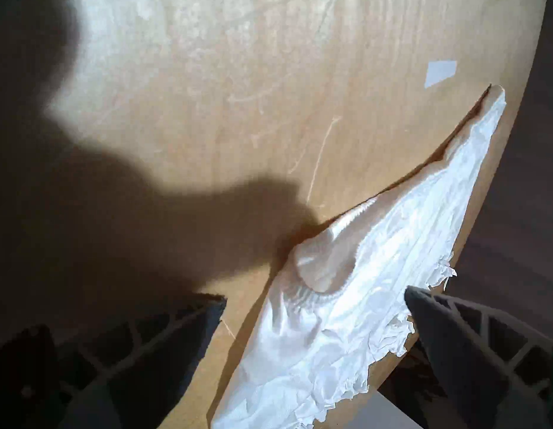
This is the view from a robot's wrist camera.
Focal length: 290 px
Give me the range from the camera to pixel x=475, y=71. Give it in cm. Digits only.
19.1

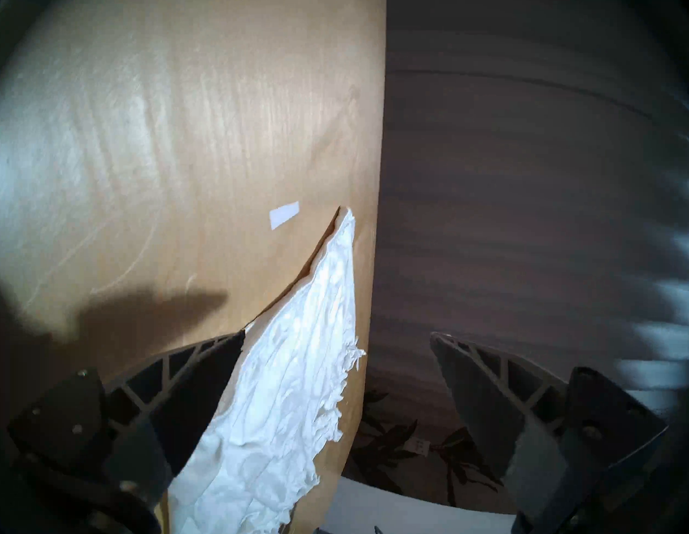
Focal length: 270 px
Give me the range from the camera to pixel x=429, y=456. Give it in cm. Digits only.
125.2

